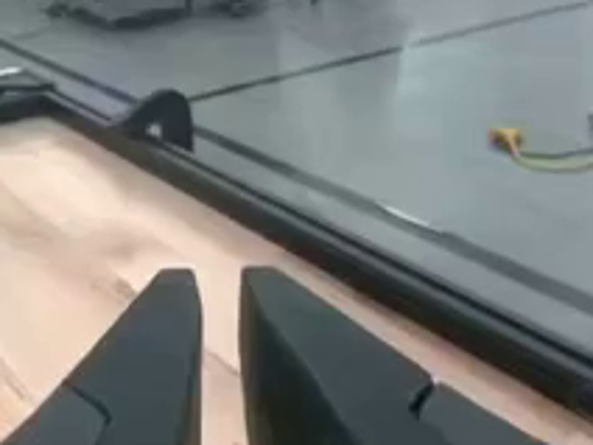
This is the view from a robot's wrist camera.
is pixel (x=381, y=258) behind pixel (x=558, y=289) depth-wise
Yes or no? no
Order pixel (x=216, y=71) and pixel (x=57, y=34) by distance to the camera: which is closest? pixel (x=216, y=71)
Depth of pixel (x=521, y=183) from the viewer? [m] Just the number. 2.84
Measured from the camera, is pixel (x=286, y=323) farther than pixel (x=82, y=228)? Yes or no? no
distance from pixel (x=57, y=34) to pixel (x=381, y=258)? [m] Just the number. 4.47
